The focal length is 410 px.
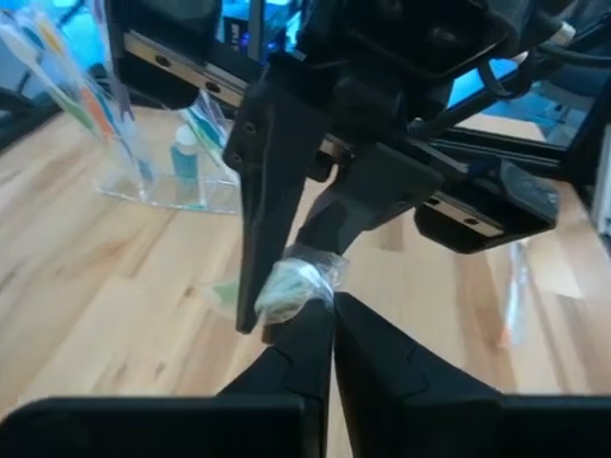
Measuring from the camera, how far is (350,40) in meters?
0.148

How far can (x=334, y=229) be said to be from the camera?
146 millimetres

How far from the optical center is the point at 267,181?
0.454 feet

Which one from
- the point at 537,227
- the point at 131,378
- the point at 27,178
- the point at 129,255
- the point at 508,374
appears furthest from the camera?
the point at 27,178

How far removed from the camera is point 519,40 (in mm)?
122

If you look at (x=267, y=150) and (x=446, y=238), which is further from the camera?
(x=446, y=238)

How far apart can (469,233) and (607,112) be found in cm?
45.6

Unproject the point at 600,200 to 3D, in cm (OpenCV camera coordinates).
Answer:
(36.0, -3.5, 50.8)

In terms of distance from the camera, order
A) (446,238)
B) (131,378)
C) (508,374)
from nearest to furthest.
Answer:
(446,238), (131,378), (508,374)

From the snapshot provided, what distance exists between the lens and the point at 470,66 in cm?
14.0

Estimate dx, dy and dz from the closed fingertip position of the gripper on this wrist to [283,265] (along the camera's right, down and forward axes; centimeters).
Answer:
(-1.5, -0.8, 2.5)

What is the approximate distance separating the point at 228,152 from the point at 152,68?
4.5 cm

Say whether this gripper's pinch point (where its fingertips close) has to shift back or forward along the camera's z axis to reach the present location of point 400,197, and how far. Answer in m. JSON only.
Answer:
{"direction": "forward", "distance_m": 0.042}

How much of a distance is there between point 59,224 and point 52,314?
116mm

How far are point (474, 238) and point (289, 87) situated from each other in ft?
0.373

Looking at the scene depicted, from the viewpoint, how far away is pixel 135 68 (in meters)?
0.164

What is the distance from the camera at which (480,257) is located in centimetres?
43.9

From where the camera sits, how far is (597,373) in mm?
343

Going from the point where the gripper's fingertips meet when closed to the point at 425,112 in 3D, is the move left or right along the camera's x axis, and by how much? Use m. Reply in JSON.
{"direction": "right", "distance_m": 0.039}

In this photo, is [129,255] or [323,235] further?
[129,255]

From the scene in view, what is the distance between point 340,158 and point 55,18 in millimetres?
320

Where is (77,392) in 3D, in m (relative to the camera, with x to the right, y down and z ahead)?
(-0.160, 0.115, 0.281)

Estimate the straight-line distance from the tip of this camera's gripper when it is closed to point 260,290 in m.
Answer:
0.033

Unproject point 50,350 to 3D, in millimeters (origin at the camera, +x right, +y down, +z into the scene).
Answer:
(-192, 91, 302)

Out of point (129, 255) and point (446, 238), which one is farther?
point (129, 255)

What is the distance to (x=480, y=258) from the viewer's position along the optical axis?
0.437 m

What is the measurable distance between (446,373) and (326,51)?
0.395ft
